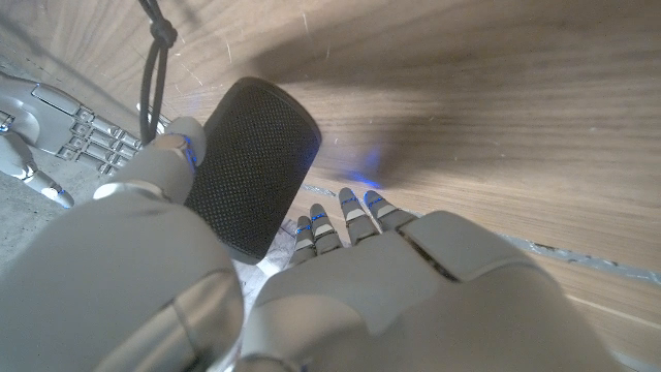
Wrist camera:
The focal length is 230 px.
<question>Tell me the distance from the camera to the spot at pixel (289, 120).</question>
<answer>It's about 6.2 inches away.</answer>
<question>Tell me the distance from the camera to the spot at pixel (272, 208).</question>
<answer>It's about 6.3 inches away.</answer>
<question>Tell me the distance from the camera to the spot at pixel (437, 22).</question>
<answer>It's about 3.2 inches away.</answer>
<question>Tell me the distance from the camera to the spot at pixel (420, 49).</question>
<answer>It's about 3.6 inches away.</answer>
<question>Tell me the distance from the camera to the spot at pixel (546, 136).</question>
<answer>It's about 3.8 inches away.</answer>
